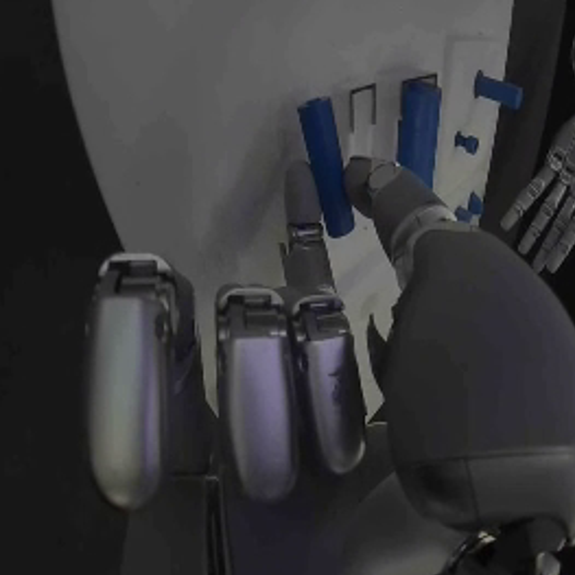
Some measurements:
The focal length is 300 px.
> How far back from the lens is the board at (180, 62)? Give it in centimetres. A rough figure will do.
10 cm
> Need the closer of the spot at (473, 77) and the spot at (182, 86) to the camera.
the spot at (182, 86)
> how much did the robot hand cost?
can't tell from the photo
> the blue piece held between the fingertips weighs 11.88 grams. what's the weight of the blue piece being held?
it weighs 11.88 grams.
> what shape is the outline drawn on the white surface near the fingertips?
a rectangle
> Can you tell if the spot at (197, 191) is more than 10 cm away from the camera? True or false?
true
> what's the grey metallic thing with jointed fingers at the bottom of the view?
it's a robot hand.
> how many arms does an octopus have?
eight
